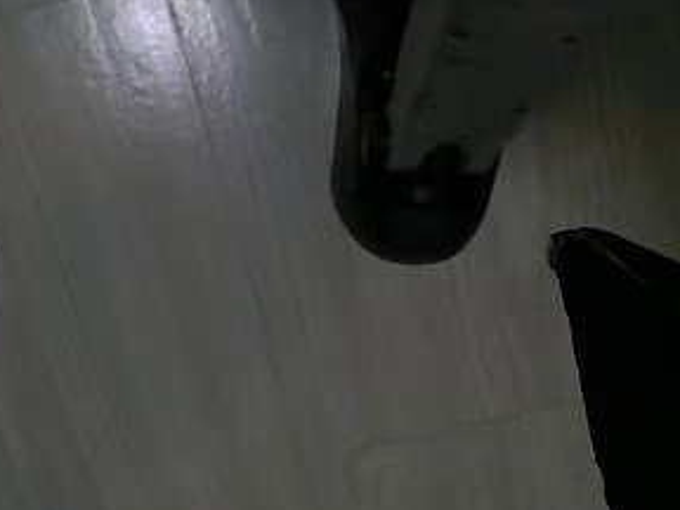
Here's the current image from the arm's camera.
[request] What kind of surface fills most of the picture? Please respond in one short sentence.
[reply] The surface is a pale greyish floor with a wood-grain look.
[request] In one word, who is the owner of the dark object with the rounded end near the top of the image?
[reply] Unknown
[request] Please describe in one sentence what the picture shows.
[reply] The picture shows a dimly lit, pale wood-look floor with a dark, round-ended object at the top, a black shape at the right edge, and a bright reflection at the upper left.
[request] Along the viewing direction, how far away is point (41, 305)?
[reply] 474 mm
[request] How far away does the pale wood-look floor at (123, 376) sit from the point where this was shot?
[reply] 495 mm
